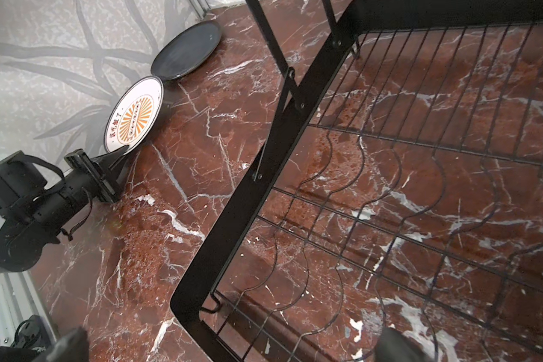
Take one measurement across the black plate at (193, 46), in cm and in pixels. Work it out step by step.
Actual size ≈ 18.2 cm
Edge pixels: (156, 76), (219, 25)
Size in the image = √((219 − 156)² + (76 − 25)²) = 81 px
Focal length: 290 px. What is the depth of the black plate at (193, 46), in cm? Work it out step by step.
Distance from the camera = focal length × actual size ÷ size in the image = 290 × 18.2 ÷ 81 = 65.2 cm
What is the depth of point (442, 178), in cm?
27.8
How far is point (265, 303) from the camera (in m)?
0.309
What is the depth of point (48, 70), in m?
0.612
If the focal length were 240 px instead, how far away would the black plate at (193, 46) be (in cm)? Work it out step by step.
Distance from the camera = focal length × actual size ÷ size in the image = 240 × 18.2 ÷ 81 = 53.9 cm
